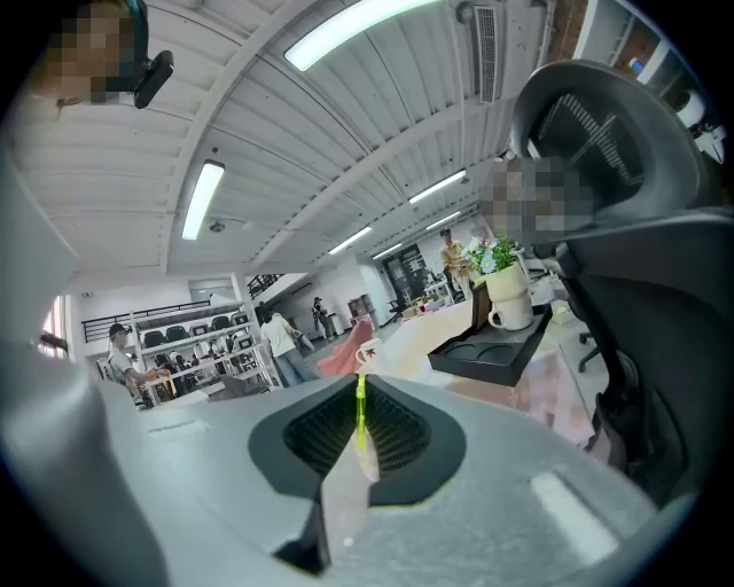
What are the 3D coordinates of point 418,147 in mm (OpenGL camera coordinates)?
(827, 2234, -2189)

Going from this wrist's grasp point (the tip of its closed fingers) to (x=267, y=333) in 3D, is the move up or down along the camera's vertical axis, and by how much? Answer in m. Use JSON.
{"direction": "down", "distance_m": 0.621}

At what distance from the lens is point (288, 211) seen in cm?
261.8

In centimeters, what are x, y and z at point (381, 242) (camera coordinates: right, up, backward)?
(51.4, 150.8, -533.5)

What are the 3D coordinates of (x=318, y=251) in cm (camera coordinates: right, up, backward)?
(-131.7, 108.6, -471.7)

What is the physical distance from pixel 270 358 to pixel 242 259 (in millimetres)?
2223

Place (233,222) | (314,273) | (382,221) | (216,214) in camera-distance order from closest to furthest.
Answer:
1. (216,214)
2. (233,222)
3. (382,221)
4. (314,273)

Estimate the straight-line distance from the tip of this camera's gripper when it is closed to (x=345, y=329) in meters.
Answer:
5.120

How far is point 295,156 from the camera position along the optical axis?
167.2 centimetres

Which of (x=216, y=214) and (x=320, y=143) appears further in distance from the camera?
(x=216, y=214)

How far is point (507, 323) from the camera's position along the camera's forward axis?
373mm

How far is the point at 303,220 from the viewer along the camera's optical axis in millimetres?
2763

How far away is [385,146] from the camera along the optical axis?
1932 millimetres

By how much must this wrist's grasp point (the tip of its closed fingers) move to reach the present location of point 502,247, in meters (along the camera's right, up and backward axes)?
(0.354, 0.162, -0.255)

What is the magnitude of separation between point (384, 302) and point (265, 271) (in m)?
3.532

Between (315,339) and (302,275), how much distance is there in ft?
6.647

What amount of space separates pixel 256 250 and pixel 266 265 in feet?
2.648

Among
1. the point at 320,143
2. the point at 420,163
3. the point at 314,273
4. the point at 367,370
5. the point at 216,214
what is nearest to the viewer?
the point at 367,370

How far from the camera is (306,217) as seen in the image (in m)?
2.718

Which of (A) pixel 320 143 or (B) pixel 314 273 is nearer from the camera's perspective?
(A) pixel 320 143

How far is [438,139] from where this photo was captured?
2087mm

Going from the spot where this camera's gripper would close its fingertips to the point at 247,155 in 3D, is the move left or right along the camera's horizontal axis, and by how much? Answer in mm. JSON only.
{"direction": "left", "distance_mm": 1251}

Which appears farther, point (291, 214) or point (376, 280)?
point (376, 280)

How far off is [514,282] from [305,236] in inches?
153.35

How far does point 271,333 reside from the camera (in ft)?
8.055

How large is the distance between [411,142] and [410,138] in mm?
66

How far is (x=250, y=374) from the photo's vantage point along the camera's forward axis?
267.1cm
